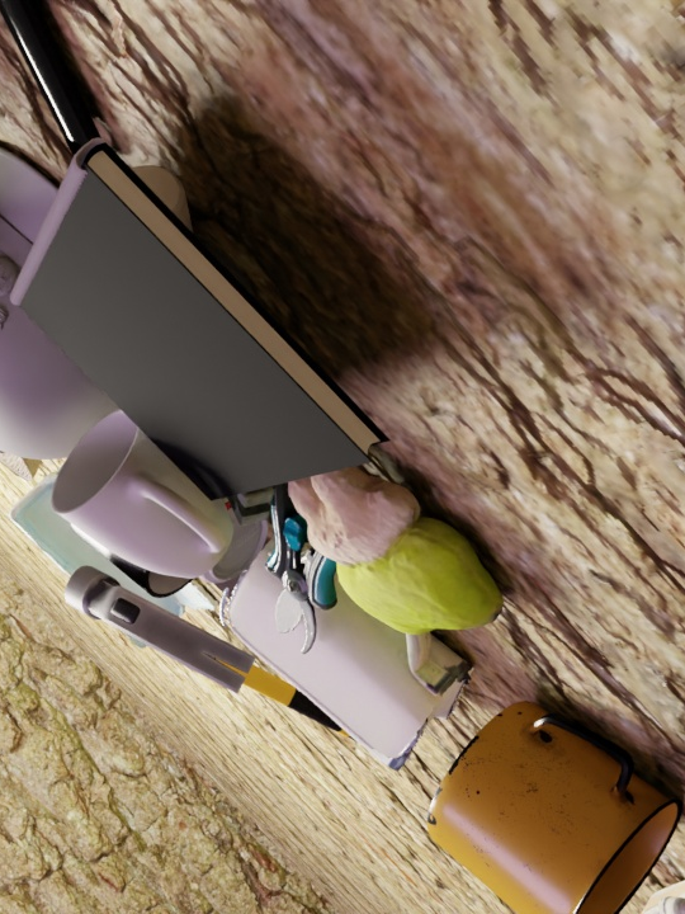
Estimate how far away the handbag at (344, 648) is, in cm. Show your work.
Edges: (257, 556), (443, 717)
Real size ≈ 14.9 cm
Size in pixels = √((443 − 257)² + (717 − 556)²) = 246 px
Focal length ≈ 1160 px
Distance from the camera = focal length × real size ÷ size in pixels = 1160 × 14.9 ÷ 246 = 70.3 cm
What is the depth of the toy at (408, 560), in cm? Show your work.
Edges: (300, 479), (478, 627)
Real size ≈ 11.5 cm
Size in pixels = √((478 − 300)² + (627 − 479)²) = 231 px
Distance from the camera = focal length × real size ÷ size in pixels = 1160 × 11.5 ÷ 231 = 57.7 cm
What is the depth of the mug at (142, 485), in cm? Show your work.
Edges: (74, 447), (209, 574)
Real size ≈ 10.1 cm
Size in pixels = √((209 − 74)² + (574 − 447)²) = 185 px
Distance from the camera = focal length × real size ÷ size in pixels = 1160 × 10.1 ÷ 185 = 63.3 cm
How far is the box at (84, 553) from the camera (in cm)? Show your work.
Edges: (25, 495), (184, 615)
Real size ≈ 19.3 cm
Size in pixels = √((184 − 25)² + (615 − 495)²) = 199 px
Distance from the camera = focal length × real size ÷ size in pixels = 1160 × 19.3 ÷ 199 = 112.5 cm
